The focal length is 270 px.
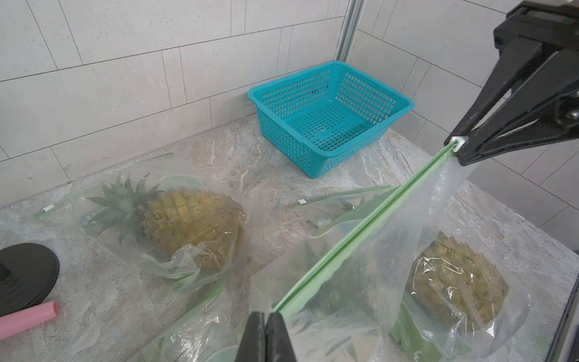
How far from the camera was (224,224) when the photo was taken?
1.193 ft

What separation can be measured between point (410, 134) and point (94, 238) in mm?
789

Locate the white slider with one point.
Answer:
(457,140)

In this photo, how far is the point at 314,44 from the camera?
0.739 metres

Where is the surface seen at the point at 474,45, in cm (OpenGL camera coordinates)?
(40.4, 28.2, -61.0)

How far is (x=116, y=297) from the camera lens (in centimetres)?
37.1

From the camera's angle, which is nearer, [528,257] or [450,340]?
[450,340]

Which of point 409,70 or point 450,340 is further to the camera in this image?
point 409,70

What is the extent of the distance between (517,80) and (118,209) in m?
0.480

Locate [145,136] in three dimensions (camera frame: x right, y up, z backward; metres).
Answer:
(-0.320, 0.092, -0.556)

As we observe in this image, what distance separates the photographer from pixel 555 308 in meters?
0.489

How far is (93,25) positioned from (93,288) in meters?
0.387

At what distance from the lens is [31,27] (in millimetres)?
354

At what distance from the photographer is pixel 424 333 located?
1.163 feet

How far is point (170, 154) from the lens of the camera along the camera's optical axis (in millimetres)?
555

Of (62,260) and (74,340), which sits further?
(62,260)

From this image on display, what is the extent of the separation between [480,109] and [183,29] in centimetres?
49.5

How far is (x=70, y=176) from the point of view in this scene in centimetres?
49.3
